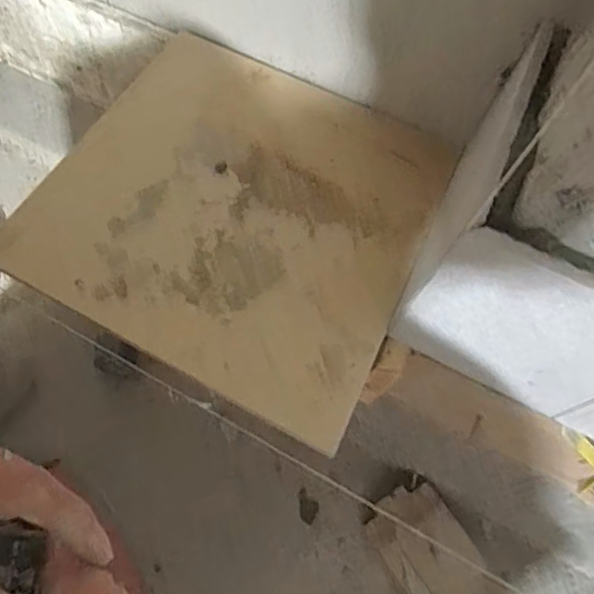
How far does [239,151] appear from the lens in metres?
0.465

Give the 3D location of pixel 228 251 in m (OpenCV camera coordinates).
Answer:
(-0.055, -0.037, 0.423)

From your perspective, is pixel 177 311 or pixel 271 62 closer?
pixel 177 311

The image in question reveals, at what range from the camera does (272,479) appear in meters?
0.742

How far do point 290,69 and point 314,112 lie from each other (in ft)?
0.180

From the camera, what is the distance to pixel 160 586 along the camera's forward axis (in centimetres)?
67.4

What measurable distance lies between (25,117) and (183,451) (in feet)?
1.983

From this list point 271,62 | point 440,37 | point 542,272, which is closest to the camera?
point 542,272

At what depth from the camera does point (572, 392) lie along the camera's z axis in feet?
1.233

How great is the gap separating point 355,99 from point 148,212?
0.223 metres

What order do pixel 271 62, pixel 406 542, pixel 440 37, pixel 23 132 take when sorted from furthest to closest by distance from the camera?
pixel 23 132 > pixel 406 542 > pixel 271 62 > pixel 440 37

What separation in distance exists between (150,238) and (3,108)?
24.82 inches

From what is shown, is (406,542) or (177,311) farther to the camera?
(406,542)

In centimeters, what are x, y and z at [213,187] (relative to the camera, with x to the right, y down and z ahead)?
(-7.1, -9.2, 44.5)

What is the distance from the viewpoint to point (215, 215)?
0.433 m

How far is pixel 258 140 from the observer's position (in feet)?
1.556

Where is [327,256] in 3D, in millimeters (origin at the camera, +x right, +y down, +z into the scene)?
(22, -34, 432)

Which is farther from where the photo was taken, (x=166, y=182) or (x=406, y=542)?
(x=406, y=542)

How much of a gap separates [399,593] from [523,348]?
44.6 cm

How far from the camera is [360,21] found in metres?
0.441

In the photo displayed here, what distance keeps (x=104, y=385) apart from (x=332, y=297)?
428 millimetres

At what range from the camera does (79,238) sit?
40.9 cm

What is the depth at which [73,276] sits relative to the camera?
395 millimetres
